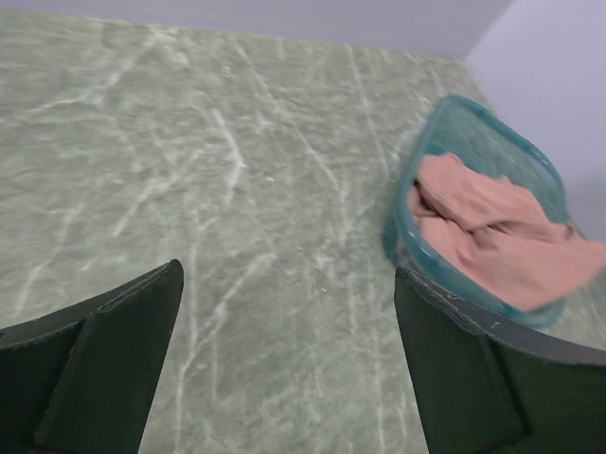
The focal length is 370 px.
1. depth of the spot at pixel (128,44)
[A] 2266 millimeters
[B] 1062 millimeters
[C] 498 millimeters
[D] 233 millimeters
[C]
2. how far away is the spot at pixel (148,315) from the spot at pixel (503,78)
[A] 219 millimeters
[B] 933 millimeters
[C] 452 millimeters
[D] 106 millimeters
[B]
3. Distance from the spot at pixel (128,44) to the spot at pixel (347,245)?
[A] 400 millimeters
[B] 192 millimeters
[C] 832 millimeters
[A]
